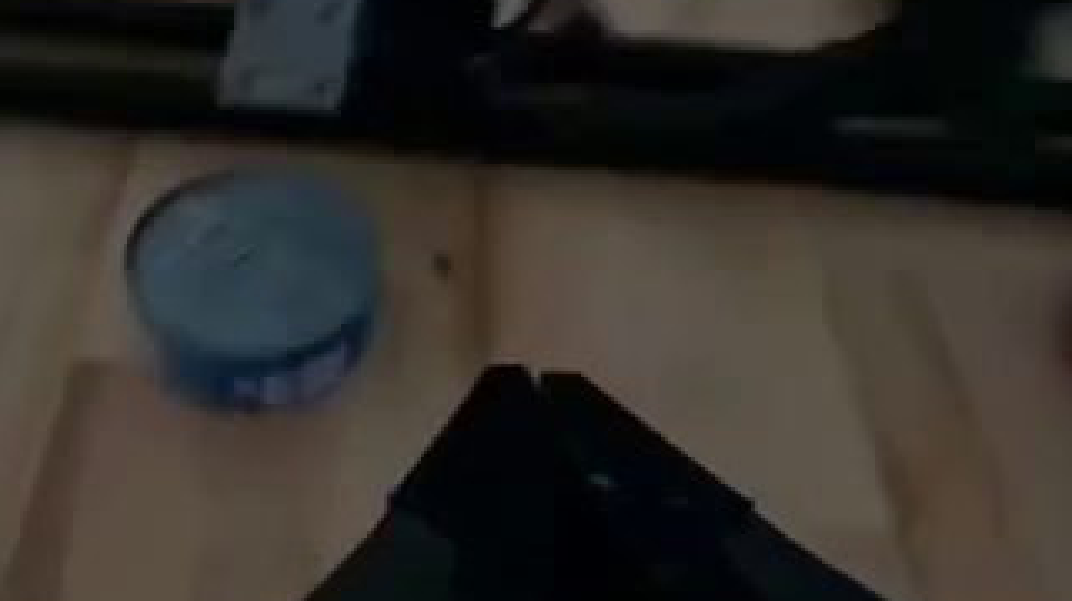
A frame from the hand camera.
**For my lab report, what is the width of the blue-sided tin at (252, 258)? A rough figure will do.**
about 8 cm

**What's the depth of the blue-sided tin at (252, 258) in this frame? A rough figure will do.**
about 37 cm

